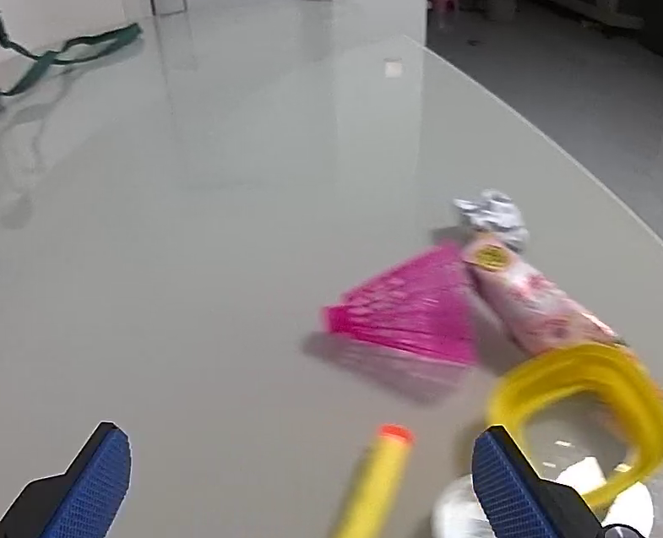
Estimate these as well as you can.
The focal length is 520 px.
How distant is the point at (108, 236) from the crumpled white paper ball at (492, 216) in m? 0.252 m
Of the yellow foam dart at (359, 510) and the pink-patterned snack wrapper at (535, 299), is the latter farther from the camera? yes
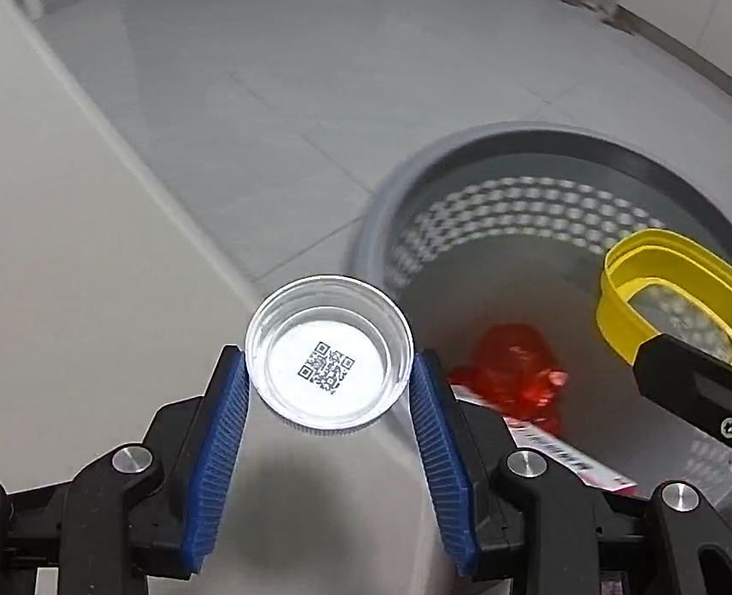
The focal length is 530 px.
How distant is the QR code at (329, 362) from the crumpled red wrapper at (511, 367) in m? 0.307 m
Of the QR code at (329, 362) and the point at (558, 269), is the latter farther from the camera? yes
